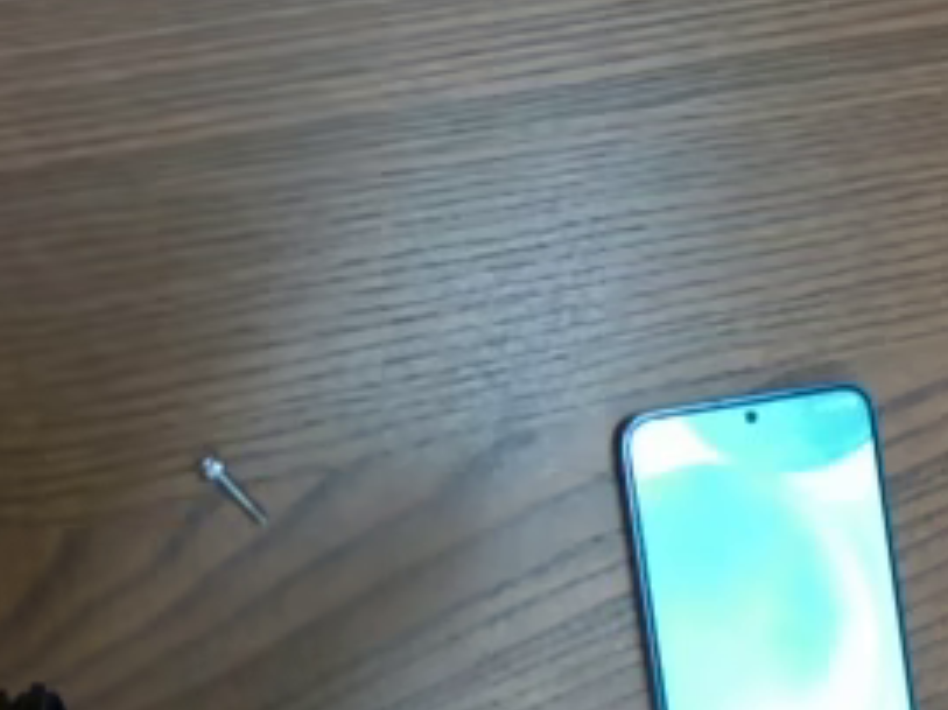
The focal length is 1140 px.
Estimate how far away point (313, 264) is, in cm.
29.8
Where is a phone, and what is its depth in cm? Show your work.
Location: (750, 473)
Opposite edges: (655, 697), (908, 661)
Span in pixels = √((908 − 655)² + (697 − 661)²) = 256 px
Physical span ≈ 7.4 cm
Depth = focal length × physical span / span in pixels = 1140 × 7.4 / 256 = 33.0 cm
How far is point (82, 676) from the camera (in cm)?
28.2
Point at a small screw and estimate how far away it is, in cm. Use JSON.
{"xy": [211, 463], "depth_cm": 29.0}
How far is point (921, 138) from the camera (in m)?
0.34
